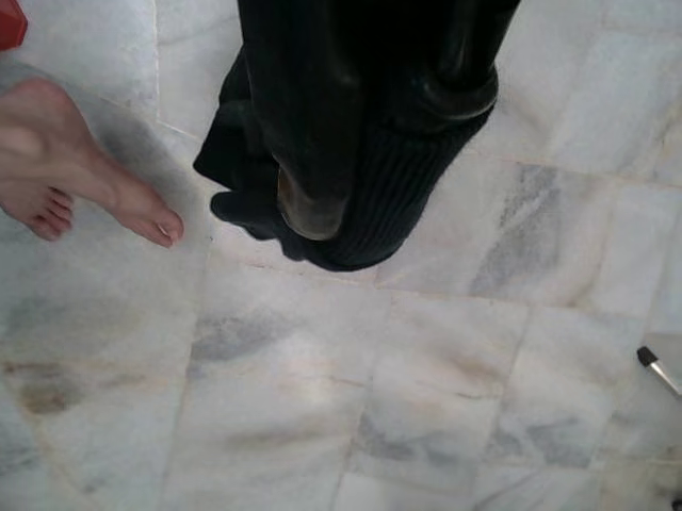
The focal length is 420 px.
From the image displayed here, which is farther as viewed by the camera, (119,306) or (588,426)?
(588,426)

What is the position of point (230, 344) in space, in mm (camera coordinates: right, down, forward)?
(-179, 130, 695)

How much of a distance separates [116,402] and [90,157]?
42.7cm

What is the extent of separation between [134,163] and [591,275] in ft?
2.605

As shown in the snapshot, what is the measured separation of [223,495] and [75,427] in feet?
0.916

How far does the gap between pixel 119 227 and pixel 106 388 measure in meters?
0.264

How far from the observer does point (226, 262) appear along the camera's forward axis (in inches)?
25.90

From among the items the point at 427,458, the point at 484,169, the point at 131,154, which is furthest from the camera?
the point at 427,458

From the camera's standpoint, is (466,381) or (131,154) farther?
(466,381)

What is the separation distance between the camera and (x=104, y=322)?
25.53 inches

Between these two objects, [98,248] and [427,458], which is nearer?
[98,248]

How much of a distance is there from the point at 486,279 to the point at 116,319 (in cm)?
61.1

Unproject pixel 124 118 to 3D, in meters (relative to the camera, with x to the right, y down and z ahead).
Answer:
(-0.294, -0.200, 0.574)

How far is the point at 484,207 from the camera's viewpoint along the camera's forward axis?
714 mm

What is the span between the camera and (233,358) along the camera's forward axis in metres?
0.703

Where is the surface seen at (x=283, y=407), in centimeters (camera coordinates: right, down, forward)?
(-9.8, 24.8, 74.3)

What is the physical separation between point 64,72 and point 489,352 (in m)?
0.795

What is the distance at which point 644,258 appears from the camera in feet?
2.600

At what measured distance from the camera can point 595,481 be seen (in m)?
0.920

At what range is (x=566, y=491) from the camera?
0.912m

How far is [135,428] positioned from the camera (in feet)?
2.305

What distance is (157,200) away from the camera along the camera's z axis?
1.644 ft

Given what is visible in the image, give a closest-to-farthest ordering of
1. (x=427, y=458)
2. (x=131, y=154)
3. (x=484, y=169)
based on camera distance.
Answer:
(x=131, y=154), (x=484, y=169), (x=427, y=458)
